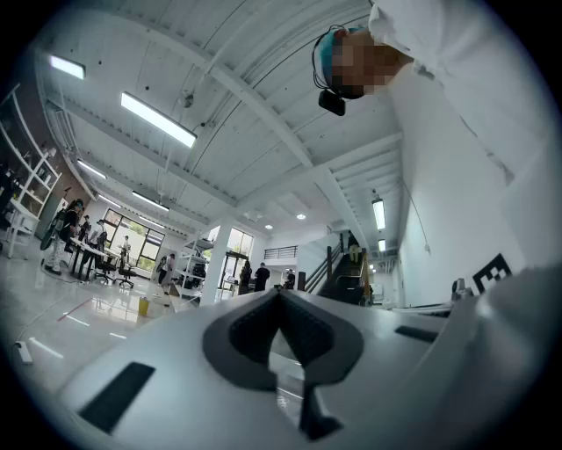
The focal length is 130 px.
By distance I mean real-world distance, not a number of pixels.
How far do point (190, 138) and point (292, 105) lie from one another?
119.9 centimetres

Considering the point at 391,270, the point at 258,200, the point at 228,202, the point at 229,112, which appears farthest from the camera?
the point at 391,270

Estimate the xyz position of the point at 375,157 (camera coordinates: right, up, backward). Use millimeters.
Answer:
(1344, 968, -1522)

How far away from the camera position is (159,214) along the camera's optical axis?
12.109ft

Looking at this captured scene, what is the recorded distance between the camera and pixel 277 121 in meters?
1.210

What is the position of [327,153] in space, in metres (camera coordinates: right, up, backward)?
(0.642, 1.004, -1.642)

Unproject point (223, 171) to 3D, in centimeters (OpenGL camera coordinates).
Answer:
(-102.0, 96.8, -216.5)

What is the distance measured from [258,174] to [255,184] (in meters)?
0.269

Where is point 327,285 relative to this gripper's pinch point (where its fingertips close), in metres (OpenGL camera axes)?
(1.564, -1.919, -3.934)

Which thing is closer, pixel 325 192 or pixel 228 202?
pixel 325 192

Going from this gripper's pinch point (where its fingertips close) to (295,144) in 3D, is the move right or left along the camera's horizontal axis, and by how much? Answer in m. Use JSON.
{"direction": "right", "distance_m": 0.167}

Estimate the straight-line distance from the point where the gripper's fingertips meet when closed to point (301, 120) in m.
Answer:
1.755

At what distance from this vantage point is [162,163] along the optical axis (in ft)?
5.919

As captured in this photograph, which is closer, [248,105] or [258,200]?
[248,105]

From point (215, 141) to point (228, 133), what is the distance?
0.866 feet

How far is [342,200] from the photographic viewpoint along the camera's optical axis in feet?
7.345

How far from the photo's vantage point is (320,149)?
5.278 ft

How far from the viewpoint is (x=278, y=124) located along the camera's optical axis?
3.982 ft

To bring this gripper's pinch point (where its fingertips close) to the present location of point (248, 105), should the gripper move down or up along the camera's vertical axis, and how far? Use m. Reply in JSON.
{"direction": "up", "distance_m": 1.252}

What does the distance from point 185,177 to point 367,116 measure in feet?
9.791

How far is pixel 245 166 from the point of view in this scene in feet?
6.683

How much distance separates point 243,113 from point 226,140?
19.20 inches

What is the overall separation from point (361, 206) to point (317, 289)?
275.5cm

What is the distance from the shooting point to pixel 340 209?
2.452m

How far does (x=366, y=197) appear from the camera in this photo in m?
2.292

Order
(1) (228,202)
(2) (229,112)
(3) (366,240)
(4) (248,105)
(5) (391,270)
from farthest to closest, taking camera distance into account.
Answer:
(5) (391,270) > (3) (366,240) > (1) (228,202) > (2) (229,112) > (4) (248,105)
